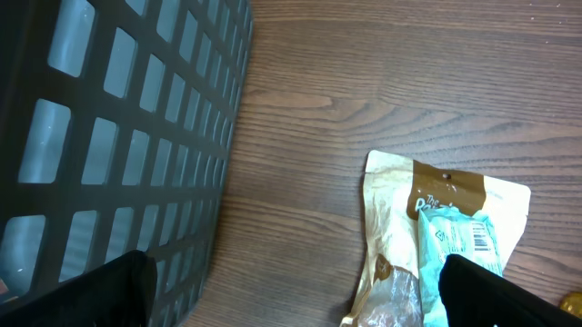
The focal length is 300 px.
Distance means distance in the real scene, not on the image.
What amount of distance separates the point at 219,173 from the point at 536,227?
0.303 meters

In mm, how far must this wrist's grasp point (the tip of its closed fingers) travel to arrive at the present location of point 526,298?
61

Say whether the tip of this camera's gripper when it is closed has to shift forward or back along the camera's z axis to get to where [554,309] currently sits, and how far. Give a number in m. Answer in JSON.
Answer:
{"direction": "back", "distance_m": 0.033}

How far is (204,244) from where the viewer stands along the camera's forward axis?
0.264 metres

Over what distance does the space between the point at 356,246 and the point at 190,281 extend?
0.524 feet

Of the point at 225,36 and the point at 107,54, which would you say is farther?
the point at 225,36

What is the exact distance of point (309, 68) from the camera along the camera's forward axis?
32.4 centimetres

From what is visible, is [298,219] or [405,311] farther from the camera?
[298,219]

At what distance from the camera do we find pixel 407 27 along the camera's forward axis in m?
0.313

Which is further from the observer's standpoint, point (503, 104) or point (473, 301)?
point (503, 104)

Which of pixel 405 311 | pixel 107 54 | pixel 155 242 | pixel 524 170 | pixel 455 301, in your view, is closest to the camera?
pixel 455 301

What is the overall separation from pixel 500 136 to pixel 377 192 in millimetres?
137

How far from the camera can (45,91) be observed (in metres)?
0.088

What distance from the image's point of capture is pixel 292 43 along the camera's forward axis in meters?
0.330

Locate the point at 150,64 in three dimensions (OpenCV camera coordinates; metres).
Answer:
(-0.065, -0.046, 0.134)

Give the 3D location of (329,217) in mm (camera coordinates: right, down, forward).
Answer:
(39, 55, 306)

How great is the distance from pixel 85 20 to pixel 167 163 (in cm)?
8.5

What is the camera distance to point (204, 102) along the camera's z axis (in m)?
0.203

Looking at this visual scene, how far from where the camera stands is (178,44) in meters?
0.155

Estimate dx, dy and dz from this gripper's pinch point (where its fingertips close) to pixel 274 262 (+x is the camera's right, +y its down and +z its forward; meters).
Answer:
(-0.018, 0.069, 0.215)

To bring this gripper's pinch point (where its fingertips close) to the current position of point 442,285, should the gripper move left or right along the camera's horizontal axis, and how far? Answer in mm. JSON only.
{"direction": "right", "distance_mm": 50}

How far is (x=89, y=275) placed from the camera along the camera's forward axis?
0.074m

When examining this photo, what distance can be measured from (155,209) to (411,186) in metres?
0.216

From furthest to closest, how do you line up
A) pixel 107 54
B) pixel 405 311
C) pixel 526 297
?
pixel 405 311 → pixel 107 54 → pixel 526 297

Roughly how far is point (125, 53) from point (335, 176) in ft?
0.753

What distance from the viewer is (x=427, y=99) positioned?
0.992 ft

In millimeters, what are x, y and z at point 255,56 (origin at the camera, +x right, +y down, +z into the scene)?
(-42, -122, 335)
